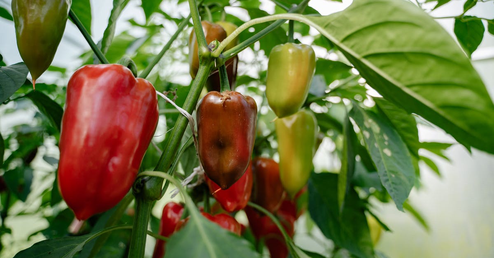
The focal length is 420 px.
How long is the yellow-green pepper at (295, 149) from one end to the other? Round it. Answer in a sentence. The longest side of the yellow-green pepper at (295, 149) is approximately 10 cm.
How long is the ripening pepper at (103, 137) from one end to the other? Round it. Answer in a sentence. The longest side of the ripening pepper at (103, 137) is approximately 11 cm.
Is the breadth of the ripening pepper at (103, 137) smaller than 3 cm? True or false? False
